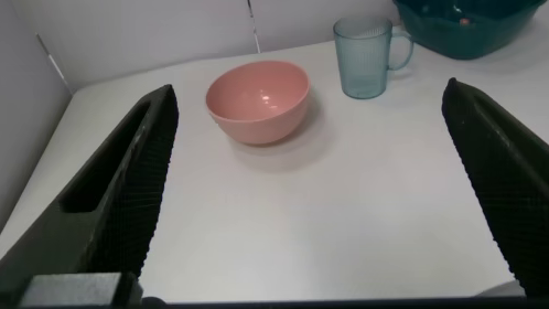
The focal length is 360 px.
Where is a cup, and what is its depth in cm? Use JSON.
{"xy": [361, 61], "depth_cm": 51.1}
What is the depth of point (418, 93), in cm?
54.9
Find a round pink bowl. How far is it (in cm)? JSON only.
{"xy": [258, 94], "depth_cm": 55.9}
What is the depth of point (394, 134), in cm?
48.5
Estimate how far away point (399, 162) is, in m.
0.443
